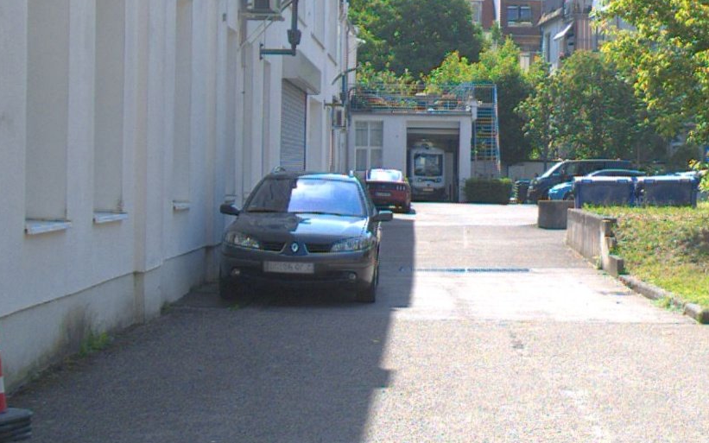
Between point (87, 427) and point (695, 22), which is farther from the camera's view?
point (695, 22)

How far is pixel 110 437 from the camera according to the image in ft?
25.7

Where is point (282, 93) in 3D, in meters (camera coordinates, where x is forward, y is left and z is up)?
(28.27, 1.43, 2.44)

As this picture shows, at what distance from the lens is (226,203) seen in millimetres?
18688

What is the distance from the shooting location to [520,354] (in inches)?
452

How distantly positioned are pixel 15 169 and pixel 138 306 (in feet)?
13.8

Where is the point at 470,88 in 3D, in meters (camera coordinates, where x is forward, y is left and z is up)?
(74.85, -6.21, 6.82)

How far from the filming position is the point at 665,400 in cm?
900

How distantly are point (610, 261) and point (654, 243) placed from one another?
2.43 ft

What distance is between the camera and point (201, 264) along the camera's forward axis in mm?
17438

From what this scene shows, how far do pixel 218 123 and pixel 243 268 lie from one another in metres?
2.76

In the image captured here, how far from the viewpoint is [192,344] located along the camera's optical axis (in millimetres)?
11943

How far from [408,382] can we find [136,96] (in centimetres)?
469

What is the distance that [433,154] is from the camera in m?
65.8

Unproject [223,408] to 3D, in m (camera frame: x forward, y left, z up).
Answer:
(8.77, 0.79, -1.09)

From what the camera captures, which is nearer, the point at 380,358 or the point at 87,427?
the point at 87,427

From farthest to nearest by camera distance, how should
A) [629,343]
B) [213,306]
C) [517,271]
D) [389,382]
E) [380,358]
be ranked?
[517,271] > [213,306] > [629,343] > [380,358] > [389,382]

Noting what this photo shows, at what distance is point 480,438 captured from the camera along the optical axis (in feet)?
25.7

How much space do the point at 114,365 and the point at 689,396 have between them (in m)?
4.26

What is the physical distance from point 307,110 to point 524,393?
25918 mm

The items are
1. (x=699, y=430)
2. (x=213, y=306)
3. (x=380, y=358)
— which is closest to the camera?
(x=699, y=430)

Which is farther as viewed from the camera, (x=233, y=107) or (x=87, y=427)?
(x=233, y=107)

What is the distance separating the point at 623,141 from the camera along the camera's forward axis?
7161 cm
